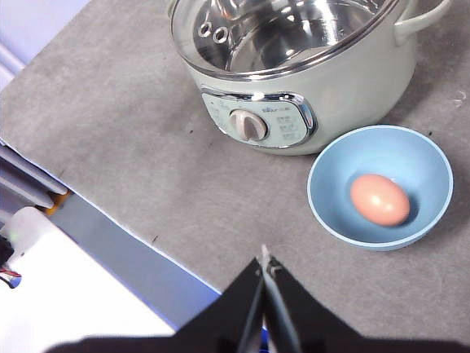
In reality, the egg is 6 centimetres wide.
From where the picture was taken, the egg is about 33 centimetres away.
